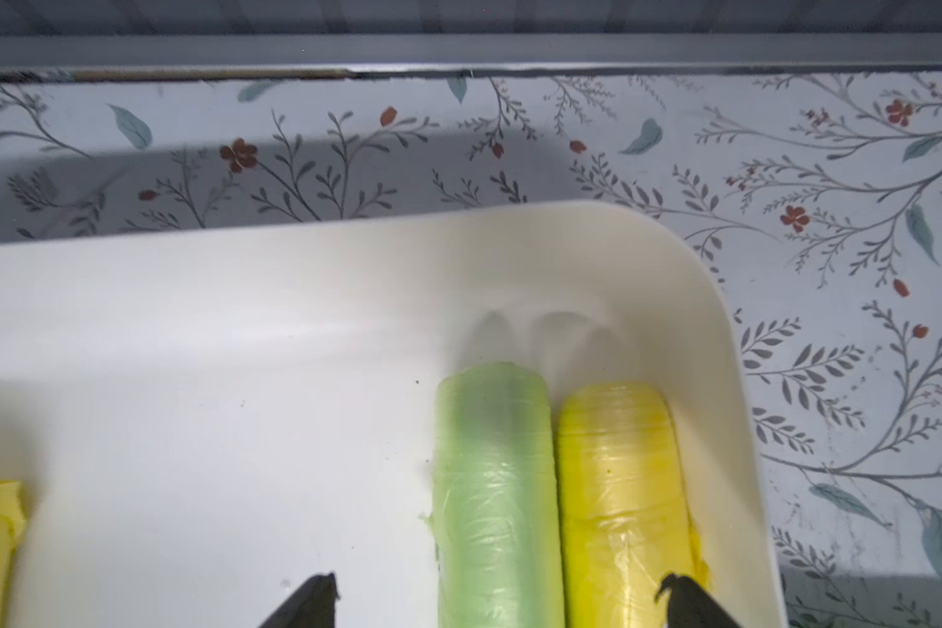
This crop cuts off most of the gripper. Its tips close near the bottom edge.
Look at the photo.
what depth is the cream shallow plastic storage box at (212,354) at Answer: Approximately 7.9 inches.
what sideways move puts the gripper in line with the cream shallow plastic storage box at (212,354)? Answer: 5.4 inches left, more or less.
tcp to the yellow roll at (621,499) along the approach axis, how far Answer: About 2.3 inches.
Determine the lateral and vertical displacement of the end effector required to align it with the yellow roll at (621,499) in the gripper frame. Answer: Go 1.7 inches right and 1.1 inches down.
